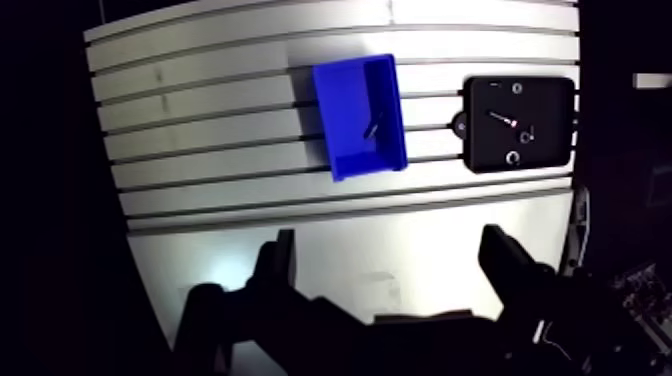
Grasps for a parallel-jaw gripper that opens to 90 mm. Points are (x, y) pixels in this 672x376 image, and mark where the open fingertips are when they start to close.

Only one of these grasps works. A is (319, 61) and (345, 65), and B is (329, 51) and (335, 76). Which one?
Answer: B

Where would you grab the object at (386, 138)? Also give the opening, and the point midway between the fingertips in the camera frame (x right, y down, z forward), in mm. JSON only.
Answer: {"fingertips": [[330, 44], [343, 82]], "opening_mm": 53, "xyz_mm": [20, -166, 477]}

